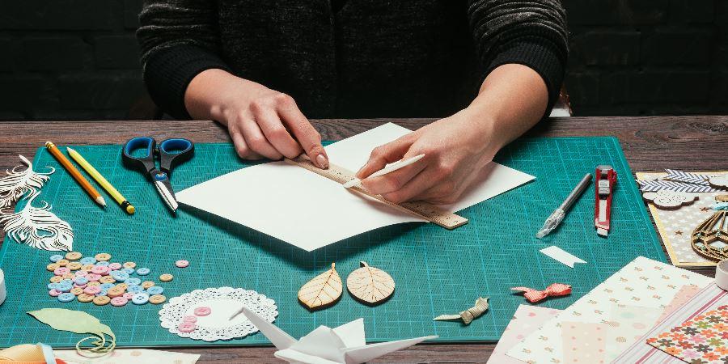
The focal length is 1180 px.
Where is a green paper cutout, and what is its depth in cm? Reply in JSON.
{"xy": [80, 328], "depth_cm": 101.4}
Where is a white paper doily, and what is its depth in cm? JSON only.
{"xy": [218, 312], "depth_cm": 103.8}
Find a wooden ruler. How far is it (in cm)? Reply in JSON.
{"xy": [404, 207], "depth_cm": 121.7}
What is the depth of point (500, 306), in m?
1.052
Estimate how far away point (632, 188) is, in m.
1.257
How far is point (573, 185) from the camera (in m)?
1.262
